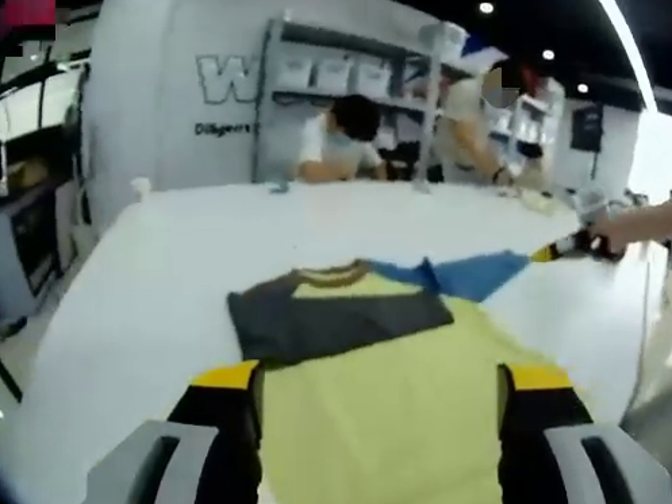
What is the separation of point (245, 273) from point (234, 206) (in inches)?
15.95

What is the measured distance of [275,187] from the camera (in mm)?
1002

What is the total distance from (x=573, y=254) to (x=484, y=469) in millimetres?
424

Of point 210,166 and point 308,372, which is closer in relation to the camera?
point 308,372

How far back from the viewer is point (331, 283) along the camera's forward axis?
0.463m

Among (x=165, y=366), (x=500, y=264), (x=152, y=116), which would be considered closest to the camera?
(x=165, y=366)

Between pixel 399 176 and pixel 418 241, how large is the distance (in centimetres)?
198.2

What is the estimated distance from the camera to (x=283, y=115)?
8.115 feet

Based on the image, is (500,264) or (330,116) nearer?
(500,264)

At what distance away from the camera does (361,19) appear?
232.5 centimetres

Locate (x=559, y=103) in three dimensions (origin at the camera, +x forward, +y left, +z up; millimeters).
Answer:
(3235, -3627, 2509)

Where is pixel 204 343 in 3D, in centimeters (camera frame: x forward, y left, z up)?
(32.3, 16.8, -11.4)

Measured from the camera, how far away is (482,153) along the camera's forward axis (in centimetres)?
139.1

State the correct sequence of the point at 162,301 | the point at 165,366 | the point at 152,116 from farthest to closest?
the point at 152,116, the point at 162,301, the point at 165,366

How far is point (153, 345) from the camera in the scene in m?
0.303

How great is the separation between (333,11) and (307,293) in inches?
120.24

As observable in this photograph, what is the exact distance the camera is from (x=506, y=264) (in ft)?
1.877

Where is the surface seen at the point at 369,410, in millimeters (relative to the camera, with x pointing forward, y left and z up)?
(257, -29, -159)

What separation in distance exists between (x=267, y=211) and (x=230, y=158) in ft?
6.789

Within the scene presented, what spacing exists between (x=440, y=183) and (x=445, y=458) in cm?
145.3

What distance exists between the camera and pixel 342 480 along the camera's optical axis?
7.30 inches

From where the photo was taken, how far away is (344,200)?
954 mm

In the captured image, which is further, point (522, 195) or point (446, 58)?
point (446, 58)
